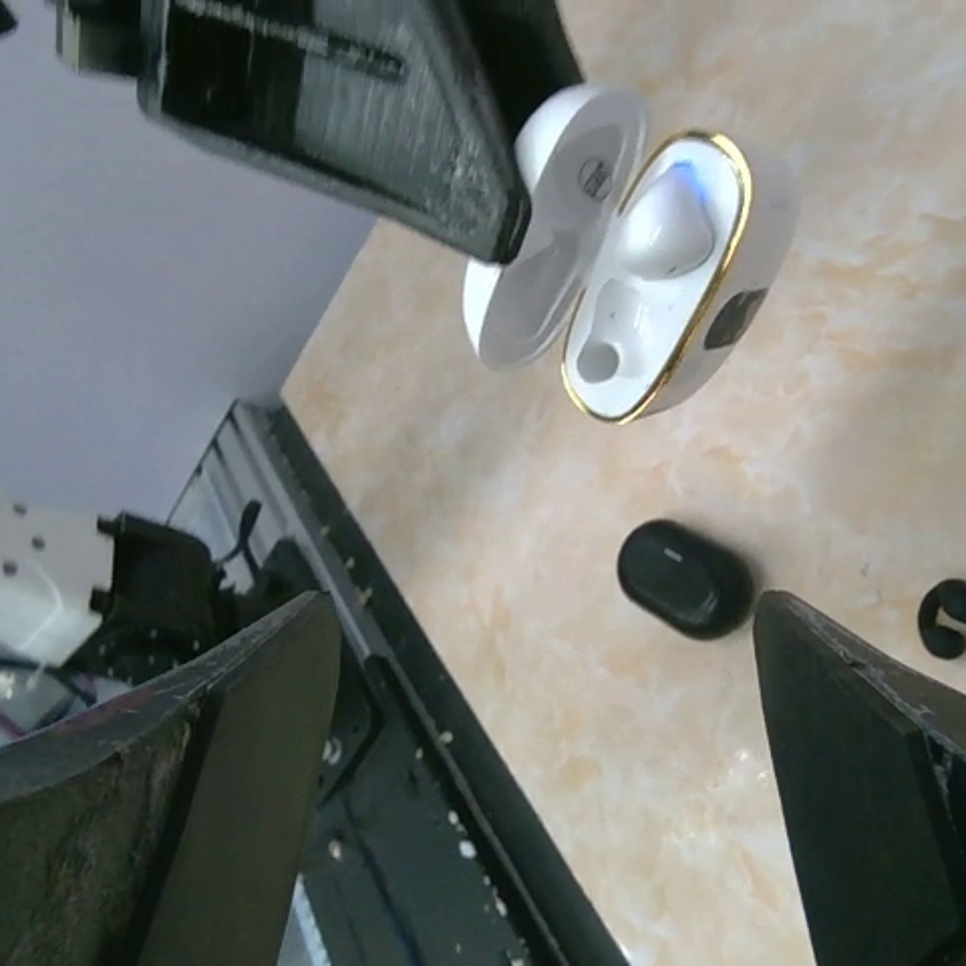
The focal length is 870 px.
From the end effector fingertips to the case at (649, 310) it is 2 inches.
Compared with the jaws, the white earbud is off to the right.
